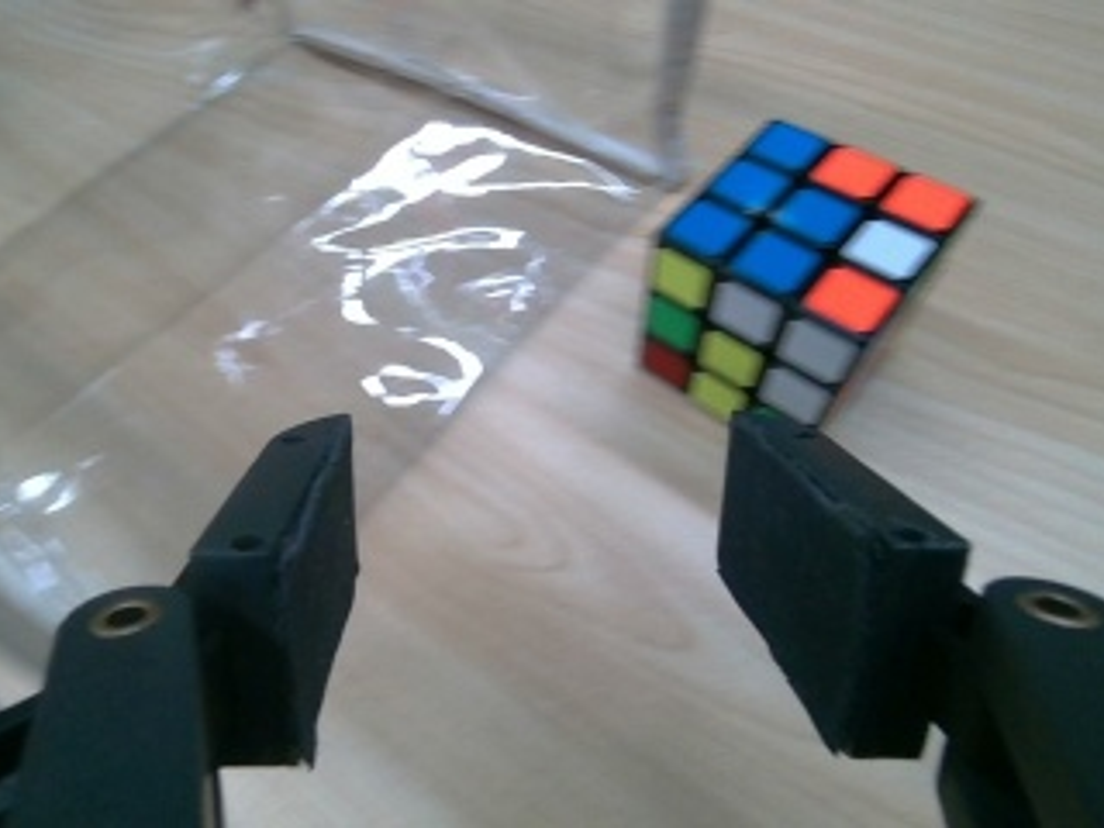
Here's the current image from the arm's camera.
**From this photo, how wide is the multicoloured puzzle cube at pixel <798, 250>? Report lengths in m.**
0.055 metres.

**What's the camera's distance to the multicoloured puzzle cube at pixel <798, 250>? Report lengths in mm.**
175 millimetres.

